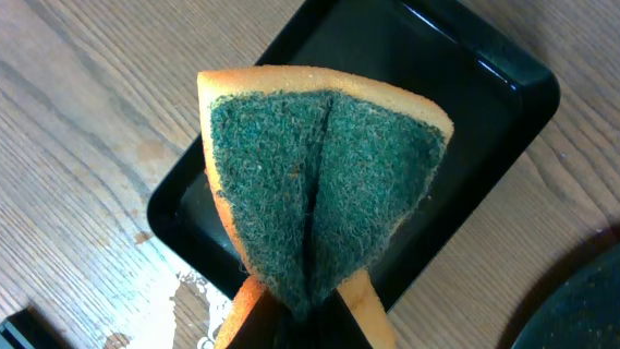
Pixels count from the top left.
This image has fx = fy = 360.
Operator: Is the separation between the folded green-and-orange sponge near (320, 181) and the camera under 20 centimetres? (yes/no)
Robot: yes
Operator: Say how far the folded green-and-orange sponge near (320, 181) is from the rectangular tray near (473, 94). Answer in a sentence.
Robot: The rectangular tray near (473, 94) lies at a distance from the folded green-and-orange sponge near (320, 181) of about 25.4 centimetres.
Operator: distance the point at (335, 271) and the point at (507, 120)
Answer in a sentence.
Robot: The vector from the point at (335, 271) to the point at (507, 120) has a length of 26.5 centimetres.
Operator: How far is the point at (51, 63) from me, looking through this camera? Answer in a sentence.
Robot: From the lens, the point at (51, 63) is about 30.5 centimetres away.
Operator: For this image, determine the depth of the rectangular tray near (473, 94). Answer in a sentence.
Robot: Judging by eye, the rectangular tray near (473, 94) is 28.4 centimetres from the camera.
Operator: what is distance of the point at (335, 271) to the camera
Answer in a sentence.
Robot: From where the picture was taken, the point at (335, 271) is about 7.4 centimetres away.
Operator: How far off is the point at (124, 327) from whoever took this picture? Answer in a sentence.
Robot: The estimated depth of the point at (124, 327) from the camera is 30.3 centimetres.
